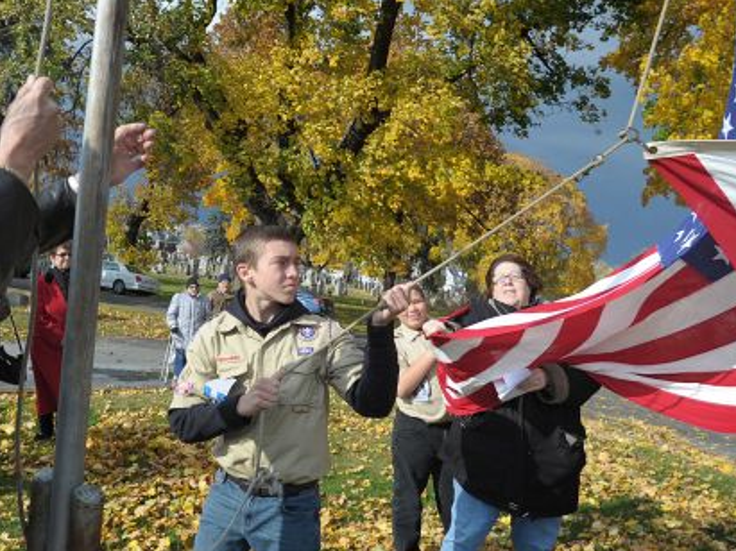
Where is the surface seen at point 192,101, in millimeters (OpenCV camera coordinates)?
(-3772, -3743, 15395)

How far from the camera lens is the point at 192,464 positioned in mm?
7404

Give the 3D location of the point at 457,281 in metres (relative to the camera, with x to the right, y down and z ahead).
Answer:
(7.30, 0.49, 63.35)

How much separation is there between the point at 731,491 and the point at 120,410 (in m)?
7.24

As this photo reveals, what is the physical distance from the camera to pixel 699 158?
3.00 m

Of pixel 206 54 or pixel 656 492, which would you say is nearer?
pixel 656 492

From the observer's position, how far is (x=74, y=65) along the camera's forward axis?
13550mm

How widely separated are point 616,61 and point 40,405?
1355 cm

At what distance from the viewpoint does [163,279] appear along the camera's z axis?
188ft

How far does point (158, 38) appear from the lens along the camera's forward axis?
47.1 ft

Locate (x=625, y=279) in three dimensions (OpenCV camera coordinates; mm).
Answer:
(1324, 20, 4039)

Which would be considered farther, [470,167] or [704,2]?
[470,167]

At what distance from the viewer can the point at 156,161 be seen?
53.8 ft

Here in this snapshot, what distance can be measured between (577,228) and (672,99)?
28068 mm

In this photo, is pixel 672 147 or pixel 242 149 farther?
pixel 242 149

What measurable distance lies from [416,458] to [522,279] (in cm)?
163

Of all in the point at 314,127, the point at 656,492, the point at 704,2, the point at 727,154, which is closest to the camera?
the point at 727,154

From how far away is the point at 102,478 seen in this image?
6770 mm

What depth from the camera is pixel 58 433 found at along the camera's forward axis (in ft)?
5.99

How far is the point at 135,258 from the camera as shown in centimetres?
1848

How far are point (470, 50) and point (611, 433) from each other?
7.62 meters

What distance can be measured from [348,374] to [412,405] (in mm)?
2314

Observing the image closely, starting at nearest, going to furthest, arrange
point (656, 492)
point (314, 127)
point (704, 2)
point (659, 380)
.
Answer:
point (659, 380) < point (656, 492) < point (704, 2) < point (314, 127)
